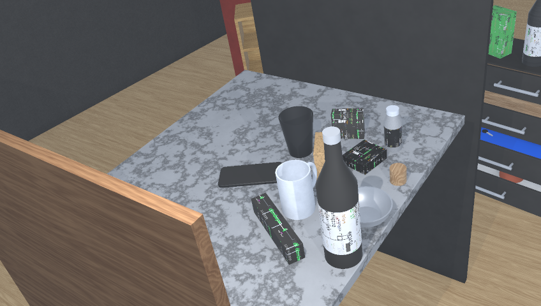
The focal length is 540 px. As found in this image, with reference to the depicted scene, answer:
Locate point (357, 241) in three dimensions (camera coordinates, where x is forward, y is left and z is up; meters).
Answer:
(1.028, -0.166, -0.170)

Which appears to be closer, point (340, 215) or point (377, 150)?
point (340, 215)

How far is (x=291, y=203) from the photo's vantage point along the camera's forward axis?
3.798ft

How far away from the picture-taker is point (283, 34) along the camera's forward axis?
1759 mm

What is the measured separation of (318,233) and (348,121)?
1.145 feet

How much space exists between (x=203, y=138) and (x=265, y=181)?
292 millimetres

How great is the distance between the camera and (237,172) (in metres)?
1.343

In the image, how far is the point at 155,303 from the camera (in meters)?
0.796

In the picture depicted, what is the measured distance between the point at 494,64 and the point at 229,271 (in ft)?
4.542

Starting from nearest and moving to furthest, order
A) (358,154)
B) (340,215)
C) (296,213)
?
1. (340,215)
2. (296,213)
3. (358,154)

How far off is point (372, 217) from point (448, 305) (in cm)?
89.4

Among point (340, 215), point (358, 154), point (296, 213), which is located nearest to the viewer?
point (340, 215)

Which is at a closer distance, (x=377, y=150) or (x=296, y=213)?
(x=296, y=213)

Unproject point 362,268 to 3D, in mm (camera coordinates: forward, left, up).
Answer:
(1072, -182, -229)

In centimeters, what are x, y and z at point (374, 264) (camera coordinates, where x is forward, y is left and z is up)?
(204.7, -39.4, -42.3)

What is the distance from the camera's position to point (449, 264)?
1906 millimetres

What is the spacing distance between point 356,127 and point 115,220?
0.804 m

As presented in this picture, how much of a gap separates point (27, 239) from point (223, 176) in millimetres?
482

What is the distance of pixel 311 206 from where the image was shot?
117.9 cm

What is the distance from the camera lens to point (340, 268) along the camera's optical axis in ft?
3.464

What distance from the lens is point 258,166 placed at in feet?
4.425

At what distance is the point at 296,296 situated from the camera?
1.018m
